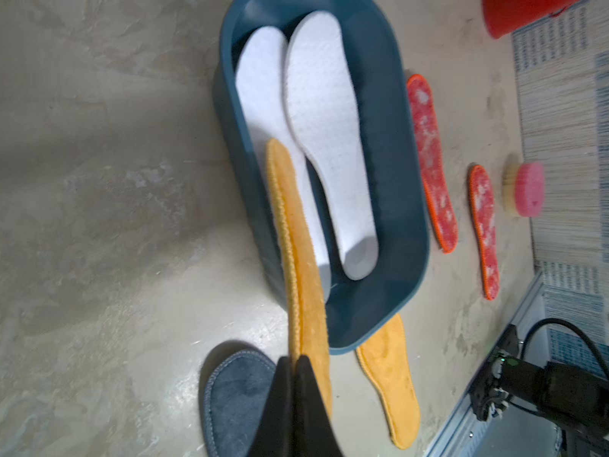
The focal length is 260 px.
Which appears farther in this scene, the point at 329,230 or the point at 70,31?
the point at 329,230

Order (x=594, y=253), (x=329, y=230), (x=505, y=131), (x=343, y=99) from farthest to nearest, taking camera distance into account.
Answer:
(x=594, y=253)
(x=505, y=131)
(x=329, y=230)
(x=343, y=99)

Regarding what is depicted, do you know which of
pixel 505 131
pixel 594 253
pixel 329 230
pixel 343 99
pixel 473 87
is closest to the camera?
pixel 343 99

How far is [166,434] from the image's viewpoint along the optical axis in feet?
0.631

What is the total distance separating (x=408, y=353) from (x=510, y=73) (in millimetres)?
537

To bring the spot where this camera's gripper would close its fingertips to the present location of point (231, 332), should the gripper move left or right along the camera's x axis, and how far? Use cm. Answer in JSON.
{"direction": "left", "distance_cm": 5.8}

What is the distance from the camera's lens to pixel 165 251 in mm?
183

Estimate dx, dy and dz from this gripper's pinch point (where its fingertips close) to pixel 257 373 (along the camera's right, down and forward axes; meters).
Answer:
(-0.039, 0.071, 0.129)

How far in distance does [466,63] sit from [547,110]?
280 millimetres

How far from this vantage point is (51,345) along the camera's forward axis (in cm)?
15.1

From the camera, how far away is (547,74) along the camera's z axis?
1.723 feet

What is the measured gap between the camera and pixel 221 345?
212mm

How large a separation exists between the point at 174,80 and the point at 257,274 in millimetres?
155

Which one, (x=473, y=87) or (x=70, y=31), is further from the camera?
(x=473, y=87)

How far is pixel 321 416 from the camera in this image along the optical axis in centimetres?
6.6

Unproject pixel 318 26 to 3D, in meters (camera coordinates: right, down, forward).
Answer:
(0.010, -0.146, 0.193)

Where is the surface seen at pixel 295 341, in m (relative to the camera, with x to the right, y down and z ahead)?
(-0.004, 0.038, 0.092)

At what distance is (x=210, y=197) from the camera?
0.652 feet

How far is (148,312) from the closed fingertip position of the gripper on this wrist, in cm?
13.7

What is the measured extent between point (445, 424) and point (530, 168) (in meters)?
0.456

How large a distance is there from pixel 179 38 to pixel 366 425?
0.420m

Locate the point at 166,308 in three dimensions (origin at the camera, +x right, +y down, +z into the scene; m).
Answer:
(-0.102, 0.055, 0.186)

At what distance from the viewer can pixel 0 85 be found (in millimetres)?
131

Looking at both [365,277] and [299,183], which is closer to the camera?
[299,183]

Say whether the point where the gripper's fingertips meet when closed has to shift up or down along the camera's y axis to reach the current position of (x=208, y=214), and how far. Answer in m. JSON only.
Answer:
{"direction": "up", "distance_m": 0.058}

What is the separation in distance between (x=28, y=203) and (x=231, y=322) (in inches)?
5.93

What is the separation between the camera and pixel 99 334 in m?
0.165
